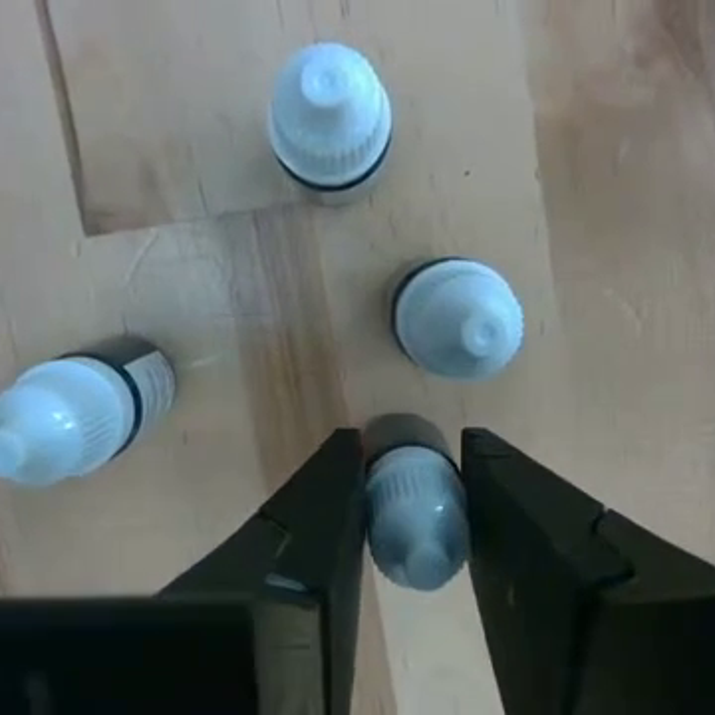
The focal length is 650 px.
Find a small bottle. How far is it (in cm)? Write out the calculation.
Position in the image: (90, 398)
Edge pixels: (55, 360), (92, 472)
Apparent span = sqrt((92 - 55)^2 + (472 - 360)^2) = 118 px
Real span ≈ 1.7 cm
Distance = focal length * real span / apparent span = 650 * 1.7 / 118 = 9.4 cm
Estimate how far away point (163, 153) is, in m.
0.121
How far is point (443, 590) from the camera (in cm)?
13.4
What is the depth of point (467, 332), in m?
0.086
